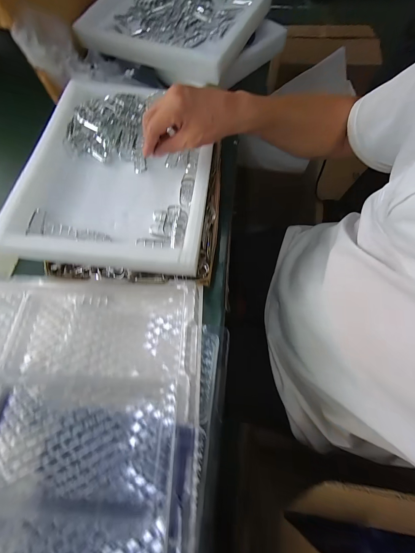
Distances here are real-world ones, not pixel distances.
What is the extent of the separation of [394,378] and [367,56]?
5.220 ft

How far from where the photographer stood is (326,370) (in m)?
0.34

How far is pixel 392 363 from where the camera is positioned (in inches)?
10.58

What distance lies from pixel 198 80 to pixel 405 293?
512 mm

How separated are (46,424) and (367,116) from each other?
54.6 cm

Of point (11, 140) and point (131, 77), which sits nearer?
point (131, 77)

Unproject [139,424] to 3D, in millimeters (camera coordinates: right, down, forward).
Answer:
(-73, 156, 276)

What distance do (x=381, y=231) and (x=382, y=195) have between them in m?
0.05

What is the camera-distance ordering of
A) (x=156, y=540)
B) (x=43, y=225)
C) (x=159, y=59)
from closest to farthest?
(x=156, y=540)
(x=43, y=225)
(x=159, y=59)

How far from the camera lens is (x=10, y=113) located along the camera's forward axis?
645 mm

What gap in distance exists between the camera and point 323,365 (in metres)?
0.35

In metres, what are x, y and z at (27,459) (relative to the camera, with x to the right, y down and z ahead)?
(-0.180, 0.180, 0.258)

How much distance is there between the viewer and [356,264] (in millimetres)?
297

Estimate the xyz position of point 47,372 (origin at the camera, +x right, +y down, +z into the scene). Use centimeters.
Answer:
(-18.3, 10.7, 28.6)

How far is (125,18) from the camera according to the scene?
49.3cm

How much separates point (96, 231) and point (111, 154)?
5.98 inches

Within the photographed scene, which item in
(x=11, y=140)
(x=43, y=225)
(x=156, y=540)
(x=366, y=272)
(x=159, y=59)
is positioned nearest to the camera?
(x=156, y=540)

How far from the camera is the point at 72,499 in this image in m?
0.25

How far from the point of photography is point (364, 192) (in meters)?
0.69

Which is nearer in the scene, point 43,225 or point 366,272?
point 366,272

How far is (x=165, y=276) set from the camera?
1.173ft

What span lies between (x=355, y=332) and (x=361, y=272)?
0.240ft
